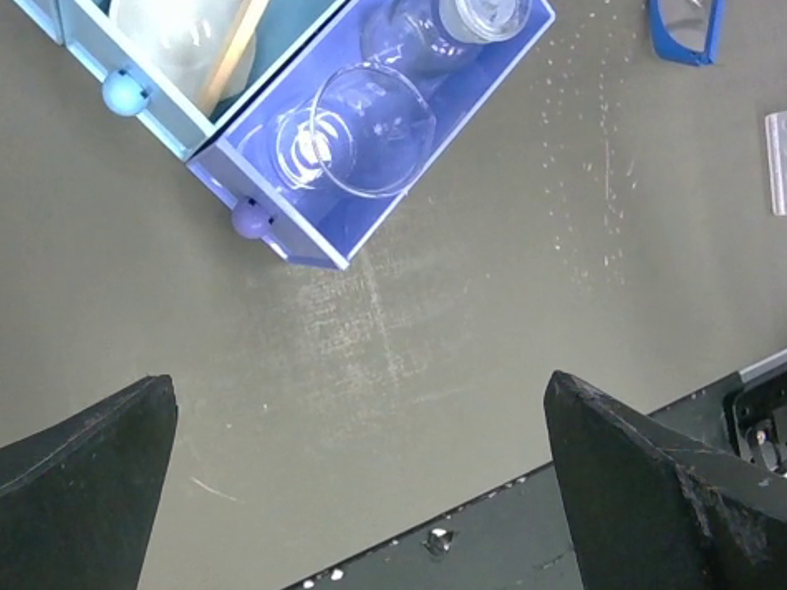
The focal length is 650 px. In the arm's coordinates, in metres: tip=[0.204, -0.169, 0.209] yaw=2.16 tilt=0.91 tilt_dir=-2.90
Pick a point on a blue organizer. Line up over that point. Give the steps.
Blue organizer: at (320, 242)
Where the gripper would land: (208, 336)
Gap right in the picture ≈ 0.034 m
Gap up in the picture ≈ 0.044 m
Picture right, in the arm's axes = (cos(yaw), sin(yaw)) = (cos(2.16), sin(2.16)) = (-0.556, 0.831)
Picture up, in the arm's axes = (-sin(yaw), cos(yaw)) = (-0.831, -0.556)
Move = gap right · picture right + gap up · picture up = 0.034 · (-0.556, 0.831) + 0.044 · (-0.831, -0.556) = (-0.055, 0.004) m
Goal = tip + move = (0.204, -0.169) + (-0.055, 0.004) = (0.149, -0.165) m
Length of the move = √((-0.055)² + 0.004²) = 0.055 m
Already lined up (within 0.02 m)? 0.055 ≥ 0.02, so no
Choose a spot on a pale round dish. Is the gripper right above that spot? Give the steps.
Pale round dish: at (176, 0)
Where the gripper would land: (208, 336)
Gap right in the picture ≈ -0.020 m
Gap up in the picture ≈ 0.152 m
Picture right, in the arm's axes = (cos(yaw), sin(yaw)) = (cos(2.16), sin(2.16)) = (-0.556, 0.831)
Picture up, in the arm's axes = (-sin(yaw), cos(yaw)) = (-0.831, -0.556)
Move = gap right · picture right + gap up · picture up = -0.020 · (-0.556, 0.831) + 0.152 · (-0.831, -0.556) = (-0.115, -0.101) m
Goal = tip + move = (0.204, -0.169) + (-0.115, -0.101) = (0.089, -0.270) m
Length of the move = √((-0.115)² + (-0.101)²) = 0.153 m
Lined up (within 0.02 m)? 0.153 ≥ 0.02, so no
